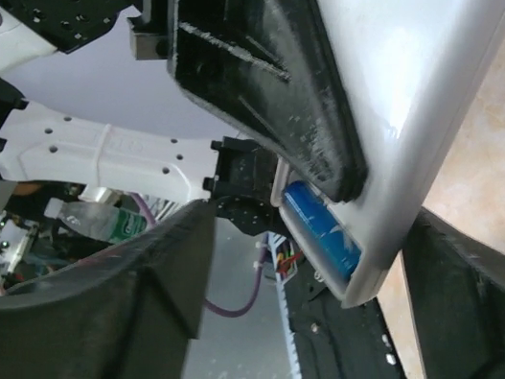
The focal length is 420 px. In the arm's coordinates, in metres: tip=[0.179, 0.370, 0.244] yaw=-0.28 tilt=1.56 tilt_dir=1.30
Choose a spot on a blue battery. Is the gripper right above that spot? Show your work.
Blue battery: pixel (339, 247)
Spot straight below the gripper: (304, 208)
Offset right in the image ≈ 0.014 m
Offset up in the image ≈ -0.020 m
Image right, in the arm's axes = (cos(yaw), sin(yaw)) = (cos(-0.28), sin(-0.28)) = (0.961, -0.276)
Image up, in the arm's axes = (-sin(yaw), cos(yaw)) = (0.276, 0.961)
Move = offset right × image right + offset up × image up = 0.014 × (0.961, -0.276) + (-0.020) × (0.276, 0.961) = (0.008, -0.023) m
Goal = tip + move = (0.179, 0.370) + (0.008, -0.023) = (0.187, 0.347) m
Distance to move = √(0.008² + (-0.023)²) = 0.024 m
Lined up (within 0.02 m)? 0.024 ≥ 0.02, so no
